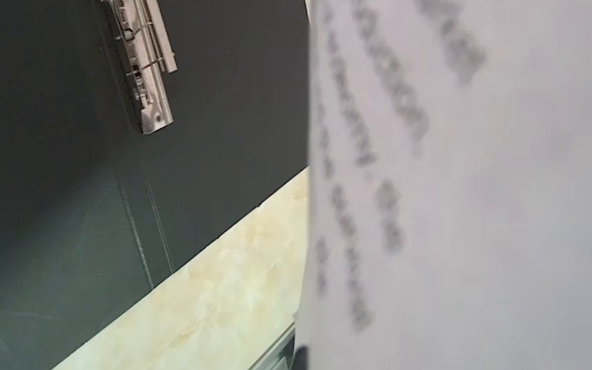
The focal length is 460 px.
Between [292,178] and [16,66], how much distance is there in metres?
0.269

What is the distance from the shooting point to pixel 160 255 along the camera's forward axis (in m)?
0.361

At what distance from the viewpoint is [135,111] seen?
1.082 feet

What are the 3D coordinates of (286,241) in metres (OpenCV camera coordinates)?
(-0.009, 0.049, 0.480)

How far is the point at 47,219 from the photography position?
294mm

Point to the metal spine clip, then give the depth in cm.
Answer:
(139, 31), 32.4 cm

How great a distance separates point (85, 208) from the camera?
0.311 metres

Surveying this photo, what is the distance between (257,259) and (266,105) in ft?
0.439

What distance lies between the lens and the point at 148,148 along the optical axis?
13.46 inches

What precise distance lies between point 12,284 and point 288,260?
0.834 ft

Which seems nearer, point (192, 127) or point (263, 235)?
point (192, 127)

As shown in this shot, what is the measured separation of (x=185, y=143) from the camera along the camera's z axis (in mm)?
368

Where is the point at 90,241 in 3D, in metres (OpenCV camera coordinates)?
(-0.133, 0.032, 0.317)

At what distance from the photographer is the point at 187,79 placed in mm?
362

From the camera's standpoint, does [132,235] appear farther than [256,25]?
No

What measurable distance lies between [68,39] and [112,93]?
0.140ft

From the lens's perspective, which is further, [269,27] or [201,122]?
[269,27]

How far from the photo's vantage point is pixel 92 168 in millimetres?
312
